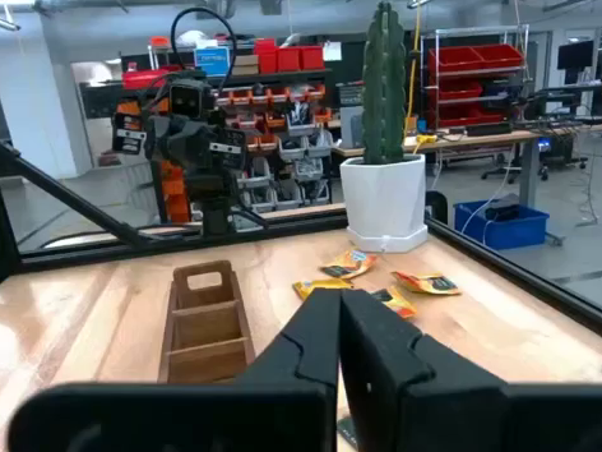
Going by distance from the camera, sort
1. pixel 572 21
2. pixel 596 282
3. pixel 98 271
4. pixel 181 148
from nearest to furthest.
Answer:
pixel 181 148
pixel 98 271
pixel 596 282
pixel 572 21

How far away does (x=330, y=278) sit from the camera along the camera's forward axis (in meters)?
0.570

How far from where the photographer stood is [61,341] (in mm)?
470

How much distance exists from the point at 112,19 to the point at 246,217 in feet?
13.137

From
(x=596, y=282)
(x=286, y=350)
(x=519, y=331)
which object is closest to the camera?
(x=286, y=350)

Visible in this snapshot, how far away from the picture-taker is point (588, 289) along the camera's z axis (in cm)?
211.5

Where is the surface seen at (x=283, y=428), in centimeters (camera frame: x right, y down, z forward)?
(-0.2, 1.8, 3.6)

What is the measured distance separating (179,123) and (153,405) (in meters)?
0.575

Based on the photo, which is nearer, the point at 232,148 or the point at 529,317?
the point at 529,317

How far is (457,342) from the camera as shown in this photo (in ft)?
1.362

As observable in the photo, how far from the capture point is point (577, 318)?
1.415ft

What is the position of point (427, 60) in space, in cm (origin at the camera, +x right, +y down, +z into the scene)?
(109.4, -142.6, 355.9)

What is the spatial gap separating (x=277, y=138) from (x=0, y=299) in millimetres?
1819

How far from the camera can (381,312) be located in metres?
0.085

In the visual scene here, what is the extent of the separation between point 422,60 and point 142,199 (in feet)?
8.496

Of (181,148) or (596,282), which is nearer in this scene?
(181,148)

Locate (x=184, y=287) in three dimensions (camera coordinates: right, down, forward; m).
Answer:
(-0.143, 0.076, 0.502)

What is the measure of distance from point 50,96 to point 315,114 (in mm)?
3001

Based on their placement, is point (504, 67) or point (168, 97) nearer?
point (168, 97)

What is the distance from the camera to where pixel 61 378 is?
402 millimetres

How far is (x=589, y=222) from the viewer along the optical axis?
2.960m

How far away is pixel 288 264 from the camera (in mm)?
639

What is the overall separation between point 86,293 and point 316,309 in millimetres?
602
